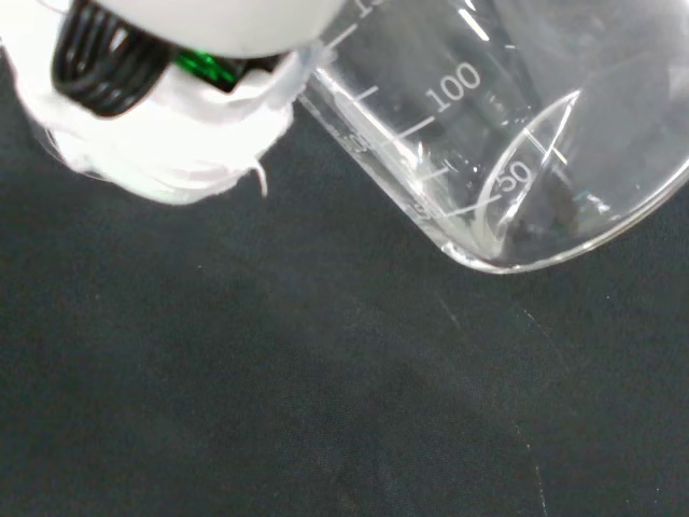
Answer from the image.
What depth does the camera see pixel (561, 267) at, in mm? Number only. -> 280
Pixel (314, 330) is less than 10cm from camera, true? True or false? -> False
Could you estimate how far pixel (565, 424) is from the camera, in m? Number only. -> 0.256
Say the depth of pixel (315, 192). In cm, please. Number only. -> 25.4
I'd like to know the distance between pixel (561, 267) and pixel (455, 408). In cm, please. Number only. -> 8.1
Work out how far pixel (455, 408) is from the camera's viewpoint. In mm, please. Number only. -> 244
